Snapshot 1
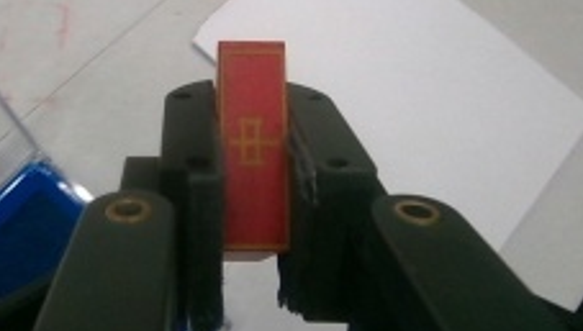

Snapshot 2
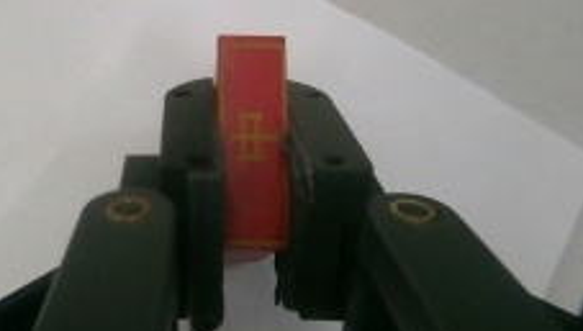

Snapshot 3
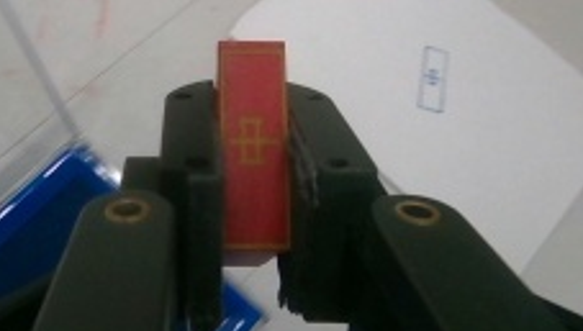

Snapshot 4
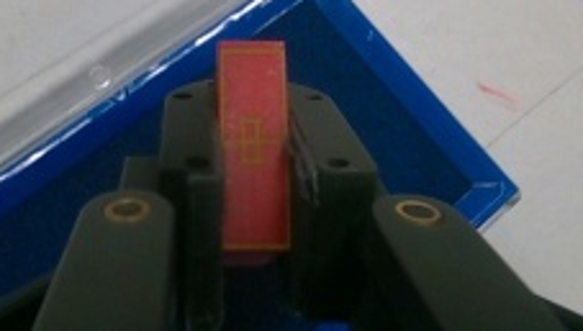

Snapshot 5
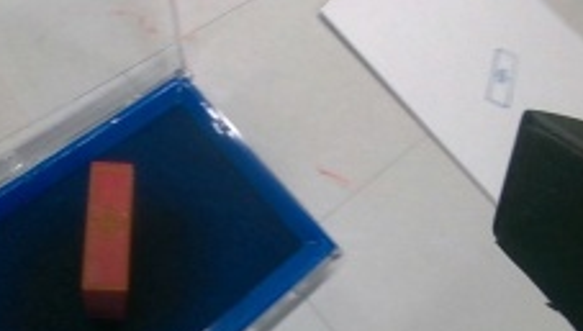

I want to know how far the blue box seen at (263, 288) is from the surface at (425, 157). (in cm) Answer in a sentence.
That's roughly 9.4 centimeters.
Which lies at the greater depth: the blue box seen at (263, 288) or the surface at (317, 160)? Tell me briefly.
The surface at (317, 160).
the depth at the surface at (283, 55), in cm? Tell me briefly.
Looks like 23.6 centimeters.
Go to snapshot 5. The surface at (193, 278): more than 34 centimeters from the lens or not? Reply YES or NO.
NO
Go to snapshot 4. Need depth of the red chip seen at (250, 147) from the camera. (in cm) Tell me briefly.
Depth: 10.0 centimeters.
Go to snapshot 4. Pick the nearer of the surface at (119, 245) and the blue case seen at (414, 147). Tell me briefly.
The surface at (119, 245).
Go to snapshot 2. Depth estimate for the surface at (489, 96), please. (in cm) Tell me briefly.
Estimated at 14.3 centimeters.
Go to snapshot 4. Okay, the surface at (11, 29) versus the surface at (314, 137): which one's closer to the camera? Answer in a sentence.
It looks like the surface at (314, 137) is nearer.
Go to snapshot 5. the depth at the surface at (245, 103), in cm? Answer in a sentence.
That's 22.0 centimeters.
